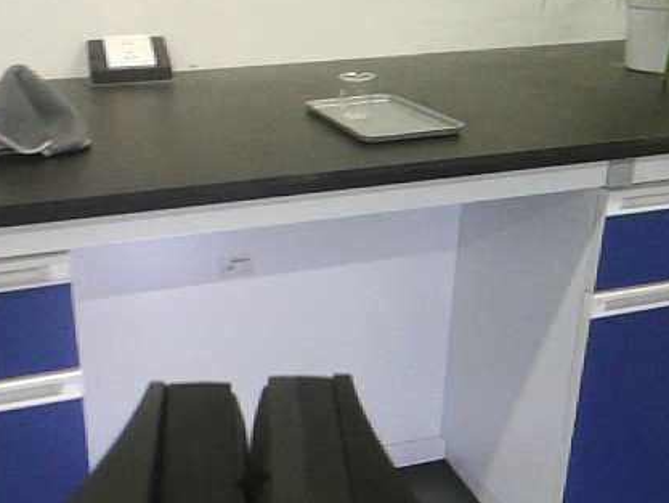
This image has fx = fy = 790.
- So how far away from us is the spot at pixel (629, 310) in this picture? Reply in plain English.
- About 1.16 meters.
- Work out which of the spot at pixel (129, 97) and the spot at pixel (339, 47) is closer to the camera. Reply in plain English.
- The spot at pixel (129, 97) sits closer.
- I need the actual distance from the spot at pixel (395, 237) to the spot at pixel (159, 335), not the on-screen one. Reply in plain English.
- Around 0.44 meters.
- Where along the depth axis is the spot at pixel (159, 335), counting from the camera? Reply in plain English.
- It's about 1.31 meters away.
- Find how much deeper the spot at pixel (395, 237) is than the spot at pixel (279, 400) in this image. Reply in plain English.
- Close to 1.30 meters.
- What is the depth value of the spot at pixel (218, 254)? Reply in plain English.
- 1.30 meters or so.
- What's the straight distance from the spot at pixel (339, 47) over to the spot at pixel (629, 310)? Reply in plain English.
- They're about 0.79 meters apart.
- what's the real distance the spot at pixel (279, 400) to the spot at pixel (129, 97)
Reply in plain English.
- The distance is about 1.26 meters.
